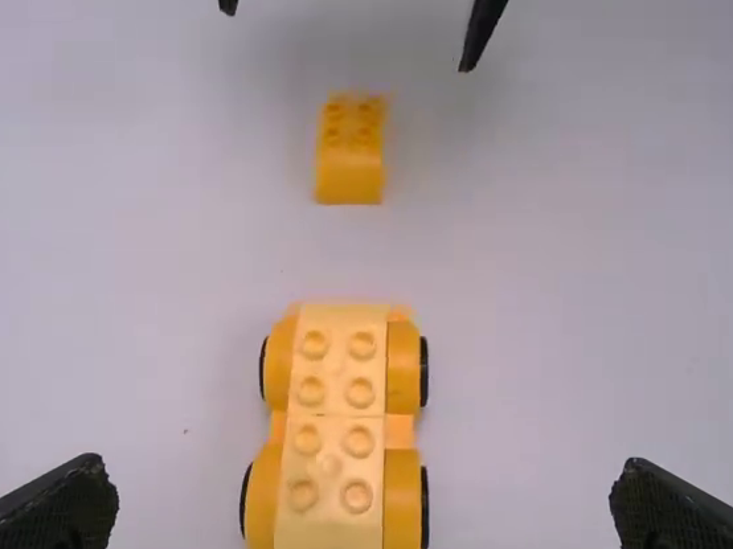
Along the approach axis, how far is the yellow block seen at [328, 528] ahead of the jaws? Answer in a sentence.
Along where the gripper points, the separation between its tips and the yellow block seen at [328, 528] is 3.5cm.
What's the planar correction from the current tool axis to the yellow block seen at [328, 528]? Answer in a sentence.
In gripper coordinates, pointing the fingers straight at the yellow block seen at [328, 528] calls for a shift of 0.9cm to the left and 5.3cm down.
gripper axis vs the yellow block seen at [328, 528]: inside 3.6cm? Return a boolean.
false
